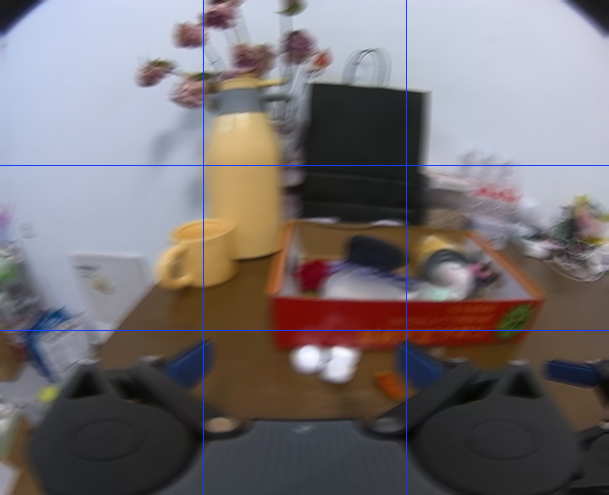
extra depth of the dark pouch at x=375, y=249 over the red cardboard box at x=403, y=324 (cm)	4
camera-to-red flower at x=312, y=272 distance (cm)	38
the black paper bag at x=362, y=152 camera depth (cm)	53
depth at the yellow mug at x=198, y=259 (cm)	38
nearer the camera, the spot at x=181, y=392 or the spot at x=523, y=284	spot at x=181, y=392
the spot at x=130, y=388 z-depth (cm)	8
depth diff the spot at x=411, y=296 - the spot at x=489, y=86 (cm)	-14
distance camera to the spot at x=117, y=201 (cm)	76
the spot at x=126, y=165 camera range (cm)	70
